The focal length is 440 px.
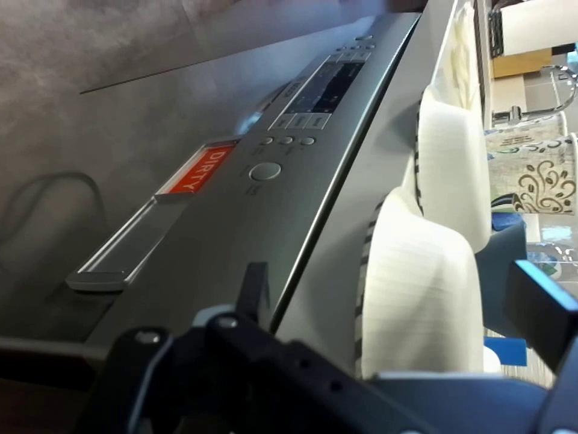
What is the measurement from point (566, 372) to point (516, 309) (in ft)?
0.216

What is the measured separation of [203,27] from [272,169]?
113.6 centimetres

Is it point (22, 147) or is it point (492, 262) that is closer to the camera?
point (492, 262)

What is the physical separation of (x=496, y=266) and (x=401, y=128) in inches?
13.81

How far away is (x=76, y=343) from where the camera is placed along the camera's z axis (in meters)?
0.220

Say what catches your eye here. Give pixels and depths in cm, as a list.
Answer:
- red DIRTY sign [205, 167]: 35.0 cm
- dishwasher [231, 246]: 24.7 cm

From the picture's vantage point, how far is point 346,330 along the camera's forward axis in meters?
0.182

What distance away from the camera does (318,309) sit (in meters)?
0.196

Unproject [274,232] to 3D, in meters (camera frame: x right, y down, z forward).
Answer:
(-0.008, 0.009, 0.249)

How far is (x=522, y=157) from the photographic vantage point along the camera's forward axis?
451 mm

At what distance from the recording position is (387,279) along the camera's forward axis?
0.176m

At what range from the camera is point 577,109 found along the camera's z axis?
4.400 ft

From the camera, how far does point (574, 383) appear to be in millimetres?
82

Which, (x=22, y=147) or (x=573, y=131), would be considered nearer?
(x=22, y=147)

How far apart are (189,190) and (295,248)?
12.4 centimetres

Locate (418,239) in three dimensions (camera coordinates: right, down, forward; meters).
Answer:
(0.058, 0.010, 0.194)

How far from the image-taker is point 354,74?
1.394 ft

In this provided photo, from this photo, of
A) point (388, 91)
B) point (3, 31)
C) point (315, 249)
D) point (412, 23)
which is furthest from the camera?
point (3, 31)
